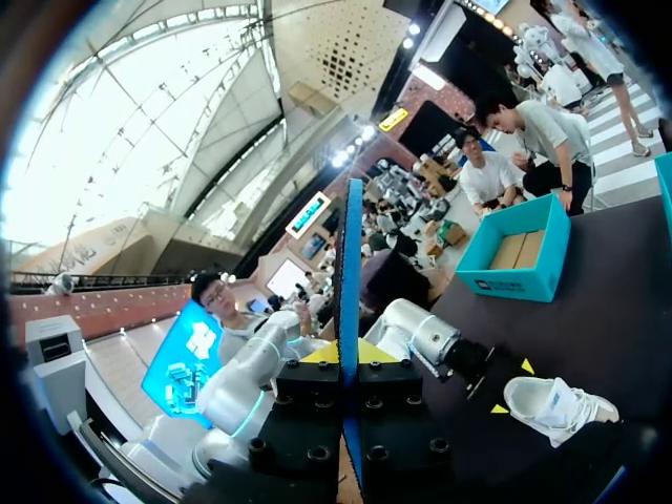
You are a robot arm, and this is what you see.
From the point at (165, 324), how far is the point at (284, 396) in feet? Tell me briefly. -> Somewhere around 13.1 feet.
From the point at (480, 355), how far is the point at (340, 129) in feet? Tell me briefly. -> Somewhere around 24.1 feet.
From the point at (357, 68), how far is the point at (236, 183) in feet? Tell me briefly. -> Somewhere around 15.6 feet.
So is the point at (165, 324) further from the camera than 4 feet, would you say? -> Yes
Which sits in front relative to the camera, the point at (236, 183) or the point at (246, 119)? Tell me briefly. -> The point at (246, 119) is closer.
